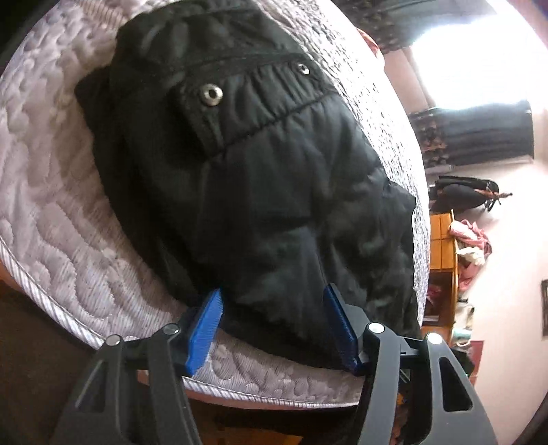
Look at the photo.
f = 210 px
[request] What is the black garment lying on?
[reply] It is lying on the light quilted bed covering.
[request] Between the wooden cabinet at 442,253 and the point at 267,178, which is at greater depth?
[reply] the wooden cabinet
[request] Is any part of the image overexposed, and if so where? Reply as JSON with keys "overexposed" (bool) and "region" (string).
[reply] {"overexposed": true, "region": "upper right"}
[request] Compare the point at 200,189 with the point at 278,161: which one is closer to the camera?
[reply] the point at 200,189
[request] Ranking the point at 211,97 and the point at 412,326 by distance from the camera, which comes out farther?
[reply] the point at 412,326
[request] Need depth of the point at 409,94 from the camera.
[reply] approx. 200.0 centimeters
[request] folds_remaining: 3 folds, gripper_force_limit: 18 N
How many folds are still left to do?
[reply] There are 3 folds left to do.
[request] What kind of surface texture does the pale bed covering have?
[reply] It has a quilted texture with raised, stitched wavy patterns.
